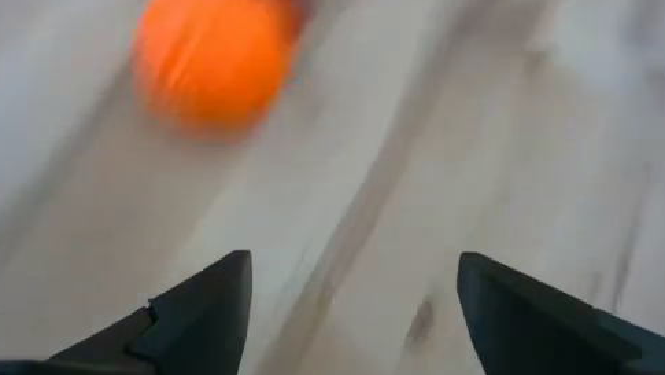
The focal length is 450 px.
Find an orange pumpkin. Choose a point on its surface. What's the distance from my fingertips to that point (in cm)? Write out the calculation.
Where the fingertips would meet: at (357, 270), depth ≈ 11.0 cm
Orange pumpkin: at (213, 55), depth ≈ 13.5 cm
Forward = object depth - fingertip depth = 13.5 - 11.0 = 2.5 cm
Right of the fingertips ≈ -4.1 cm
Down from the fingertips ≈ -6.1 cm
Straight-line distance = sqrt(forward^2 + right^2 + down^2) = sqrt(2.5^2 + (-4.1)^2 + (-6.1)^2) = 7.8 cm
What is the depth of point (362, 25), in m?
0.192
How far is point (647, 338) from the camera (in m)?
0.064
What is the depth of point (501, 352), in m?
0.086
